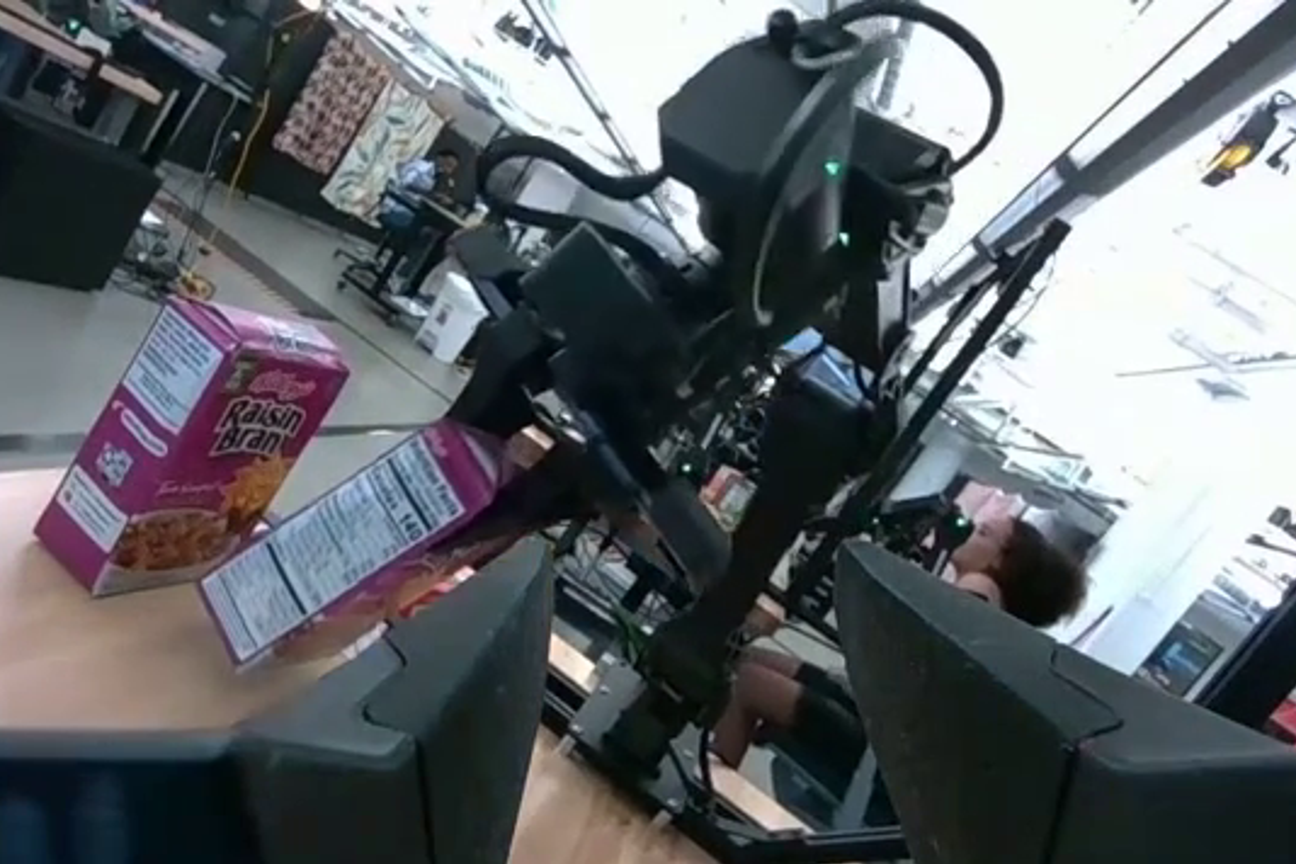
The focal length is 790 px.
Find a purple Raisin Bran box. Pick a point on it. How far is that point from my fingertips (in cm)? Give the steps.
Where the fingertips would meet: pixel (706, 581), depth ≈ 11.0 cm
Purple Raisin Bran box: pixel (209, 421), depth ≈ 30.8 cm
Forward = object depth - fingertip depth = 30.8 - 11.0 = 19.8 cm
Right of the fingertips ≈ -17.7 cm
Down from the fingertips ≈ -2.8 cm
Distance = sqrt(forward^2 + right^2 + down^2) = sqrt(19.8^2 + (-17.7)^2 + (-2.8)^2) = 26.7 cm
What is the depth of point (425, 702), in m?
0.063
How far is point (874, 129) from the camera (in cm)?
34.3
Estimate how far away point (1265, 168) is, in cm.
304.3
